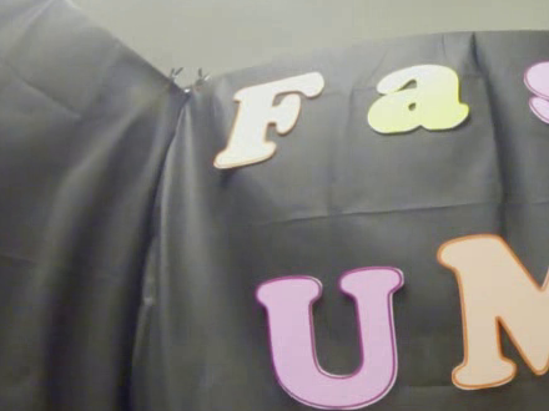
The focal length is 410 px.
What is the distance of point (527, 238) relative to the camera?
2.277ft

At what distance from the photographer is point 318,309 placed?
2.701ft

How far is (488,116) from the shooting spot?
85.2 centimetres

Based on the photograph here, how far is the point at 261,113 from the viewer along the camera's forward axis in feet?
3.743

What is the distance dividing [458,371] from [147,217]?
2.993 ft

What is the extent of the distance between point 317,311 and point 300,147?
46.3cm

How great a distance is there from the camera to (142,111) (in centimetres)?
120.4

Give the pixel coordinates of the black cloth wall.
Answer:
(8, 302)

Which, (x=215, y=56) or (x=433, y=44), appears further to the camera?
(x=215, y=56)

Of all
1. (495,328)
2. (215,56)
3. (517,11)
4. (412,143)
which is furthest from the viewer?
(215,56)

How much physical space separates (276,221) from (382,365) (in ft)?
1.448

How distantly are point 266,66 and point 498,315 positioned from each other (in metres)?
1.068

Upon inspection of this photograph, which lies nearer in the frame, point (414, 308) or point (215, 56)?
point (414, 308)

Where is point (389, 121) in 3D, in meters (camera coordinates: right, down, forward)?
(0.263, -0.241, 0.959)

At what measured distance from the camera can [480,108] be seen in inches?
34.20

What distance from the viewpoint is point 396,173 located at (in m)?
0.879

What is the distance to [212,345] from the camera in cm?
89.4

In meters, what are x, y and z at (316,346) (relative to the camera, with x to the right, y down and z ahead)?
(0.075, 0.328, 0.791)
